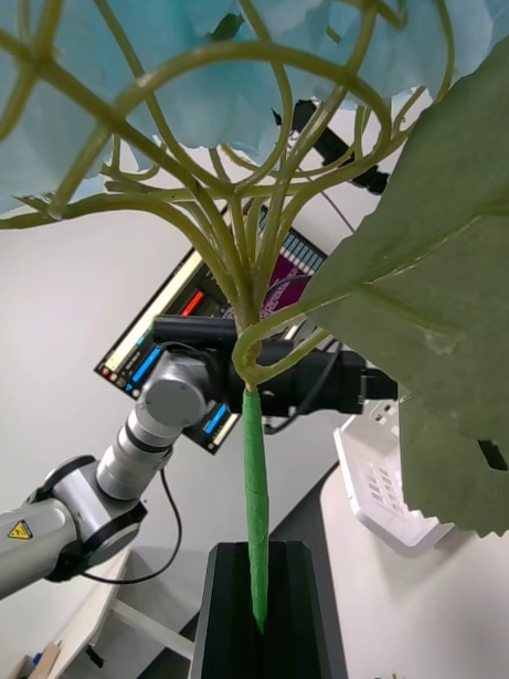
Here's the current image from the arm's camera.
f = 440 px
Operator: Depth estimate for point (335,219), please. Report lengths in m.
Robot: 2.260 m
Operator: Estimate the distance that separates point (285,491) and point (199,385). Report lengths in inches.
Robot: 96.8 in
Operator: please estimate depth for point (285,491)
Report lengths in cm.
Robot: 271.4 cm
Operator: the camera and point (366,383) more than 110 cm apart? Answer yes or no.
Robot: no
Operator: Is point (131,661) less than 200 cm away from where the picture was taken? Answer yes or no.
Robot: no
